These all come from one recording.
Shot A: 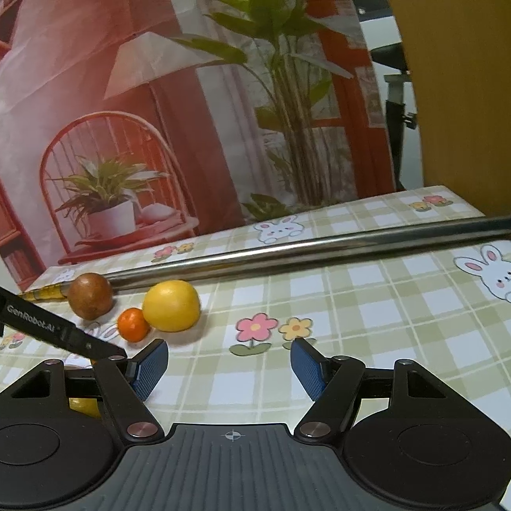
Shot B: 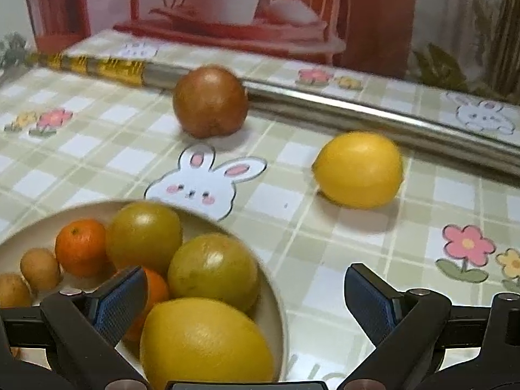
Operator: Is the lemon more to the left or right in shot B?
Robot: right
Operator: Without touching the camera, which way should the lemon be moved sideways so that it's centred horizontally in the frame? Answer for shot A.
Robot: right
